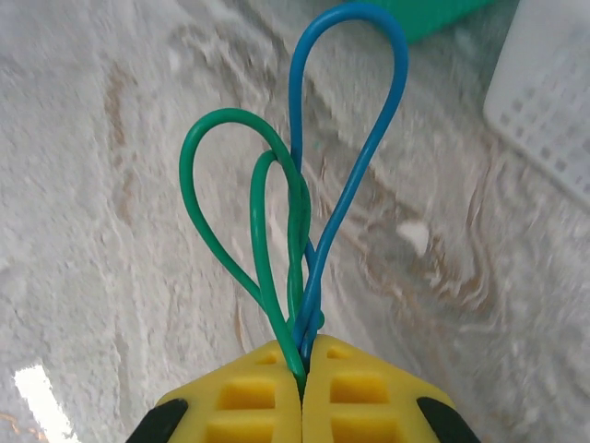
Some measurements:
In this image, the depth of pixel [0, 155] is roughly 8.2 in.
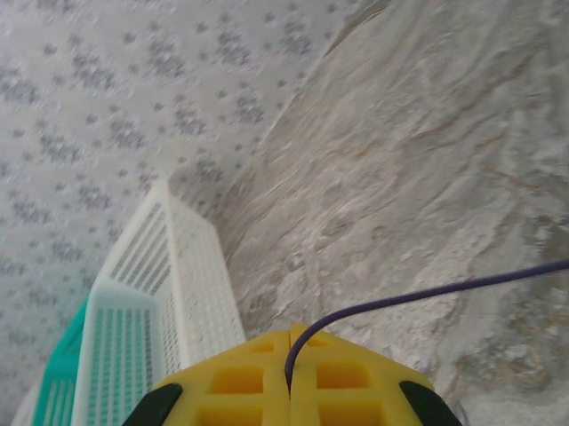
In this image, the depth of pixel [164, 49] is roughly 16.7 in.
